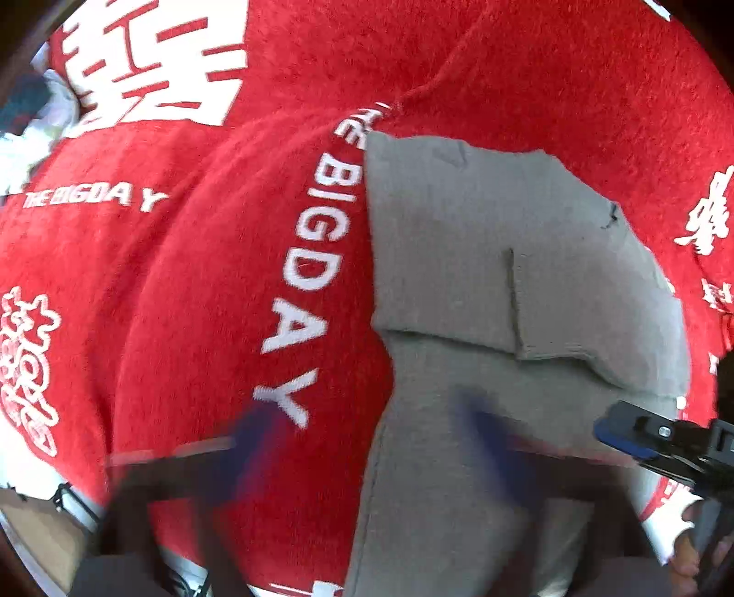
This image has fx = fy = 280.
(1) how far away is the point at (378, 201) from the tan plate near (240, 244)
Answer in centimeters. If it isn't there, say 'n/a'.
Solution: n/a
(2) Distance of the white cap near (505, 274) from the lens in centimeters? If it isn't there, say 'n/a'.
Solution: n/a
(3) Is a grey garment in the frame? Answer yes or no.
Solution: yes
